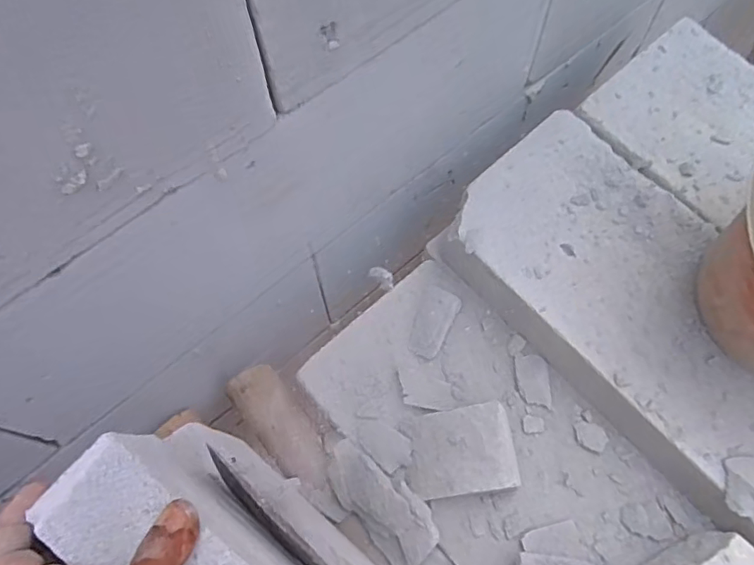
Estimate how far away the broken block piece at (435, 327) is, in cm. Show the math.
Edges: (447, 291), (415, 355)
True size ≈ 7.5 cm
Apparent size = √((447 - 415)² + (355 - 291)²) = 72 px
Focal length ≈ 560 px
Depth = focal length · true size / apparent size = 560 · 7.5 / 72 = 58.3 cm
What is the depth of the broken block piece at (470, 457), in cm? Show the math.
Edges: (406, 474), (516, 453)
True size ≈ 10.3 cm
Apparent size = √((516 - 406)² + (474 - 453)²) = 112 px
Depth = focal length · true size / apparent size = 560 · 10.3 / 112 = 51.5 cm
